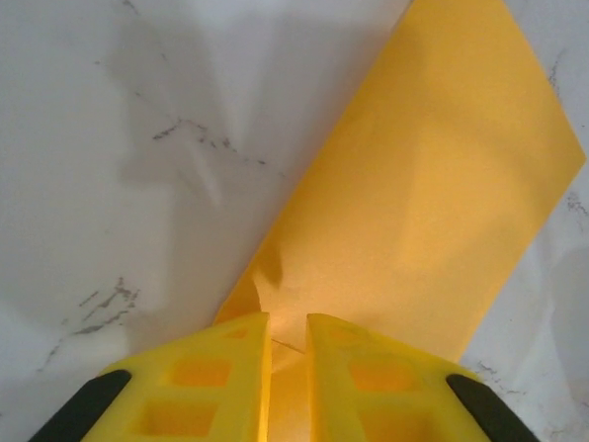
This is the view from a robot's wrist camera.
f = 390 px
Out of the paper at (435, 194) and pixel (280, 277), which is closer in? pixel (280, 277)
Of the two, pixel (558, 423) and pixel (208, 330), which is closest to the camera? pixel (208, 330)
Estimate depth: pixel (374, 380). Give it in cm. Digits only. 7.3
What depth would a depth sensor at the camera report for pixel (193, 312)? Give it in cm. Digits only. 8.5
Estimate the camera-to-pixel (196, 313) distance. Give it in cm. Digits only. 8.5
